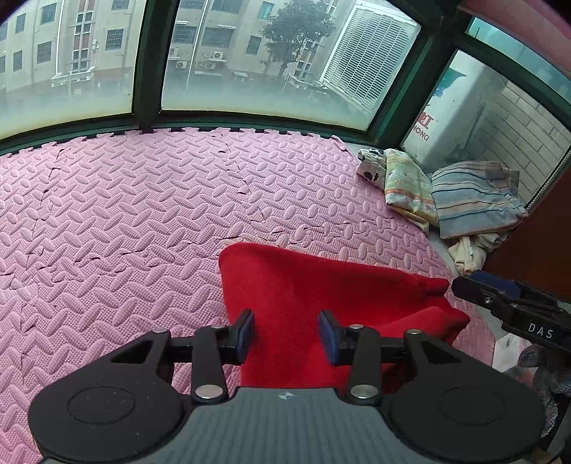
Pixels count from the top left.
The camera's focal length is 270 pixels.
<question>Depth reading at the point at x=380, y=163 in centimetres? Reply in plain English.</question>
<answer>About 47.8 centimetres from the camera.</answer>
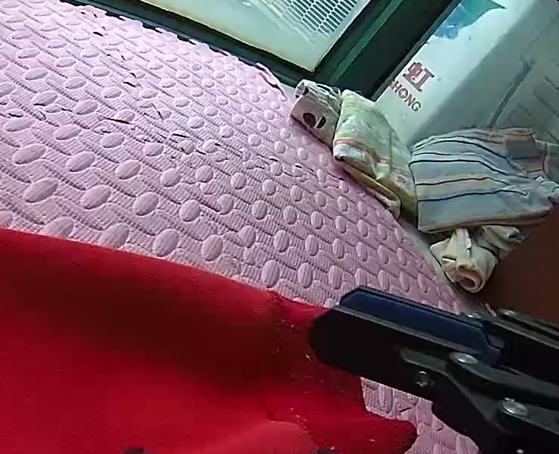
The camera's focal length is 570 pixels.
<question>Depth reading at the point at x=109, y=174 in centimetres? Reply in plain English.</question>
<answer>About 36.4 centimetres from the camera.</answer>
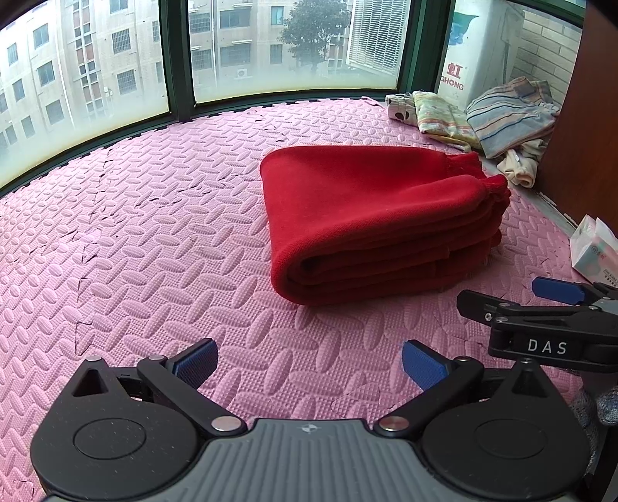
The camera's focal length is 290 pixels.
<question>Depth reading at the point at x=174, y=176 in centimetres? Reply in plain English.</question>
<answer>About 33.5 centimetres from the camera.</answer>
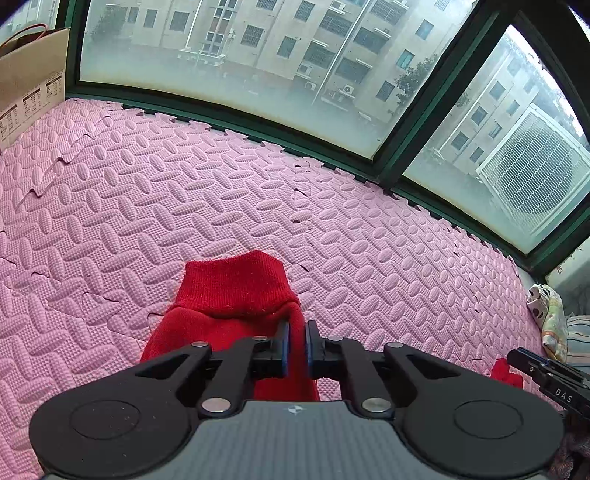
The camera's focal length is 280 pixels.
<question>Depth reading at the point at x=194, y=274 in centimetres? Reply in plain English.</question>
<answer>About 17.8 centimetres from the camera.</answer>
